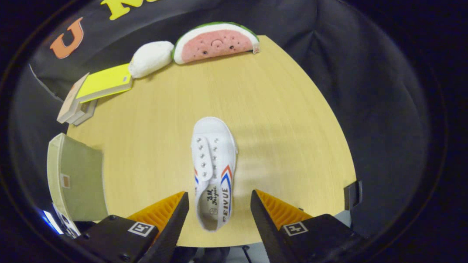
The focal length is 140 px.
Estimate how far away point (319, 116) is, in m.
0.235
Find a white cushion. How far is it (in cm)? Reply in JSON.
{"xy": [151, 59], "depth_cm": 34.0}
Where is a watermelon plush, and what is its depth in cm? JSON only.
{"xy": [217, 42], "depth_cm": 31.6}
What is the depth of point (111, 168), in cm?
28.4
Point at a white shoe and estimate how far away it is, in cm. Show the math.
Position in the image: (213, 168)
Opposite edges: (194, 175), (234, 172)
Span in the image = sqrt((234 - 194)^2 + (175 - 172)^2) = 40 px
Physical span: about 6.1 cm
Distance = focal length * physical span / span in the image = 140 * 6.1 / 40 = 21.4 cm
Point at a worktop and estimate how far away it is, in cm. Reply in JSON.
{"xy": [287, 120], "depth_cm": 24.7}
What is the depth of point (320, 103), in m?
0.245
